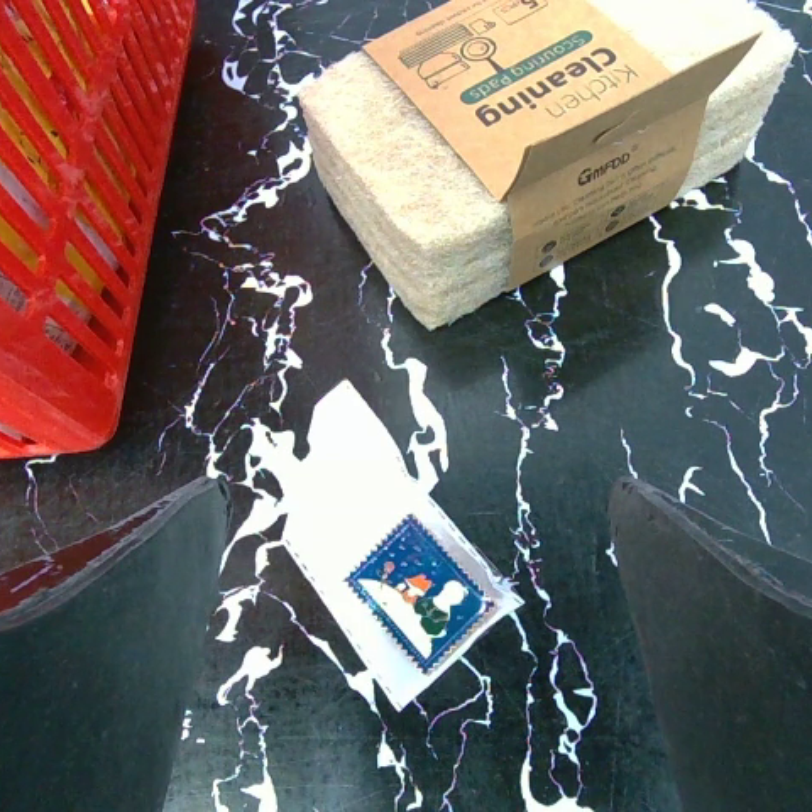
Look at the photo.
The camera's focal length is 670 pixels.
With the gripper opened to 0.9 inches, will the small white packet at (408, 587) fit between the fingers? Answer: no
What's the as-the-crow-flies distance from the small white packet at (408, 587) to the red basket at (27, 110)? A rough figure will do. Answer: 18 centimeters
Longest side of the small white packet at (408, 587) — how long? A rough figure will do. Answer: 8 centimeters
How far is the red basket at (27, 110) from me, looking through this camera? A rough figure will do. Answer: 19 centimeters
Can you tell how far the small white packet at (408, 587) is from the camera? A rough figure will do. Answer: 20 centimeters
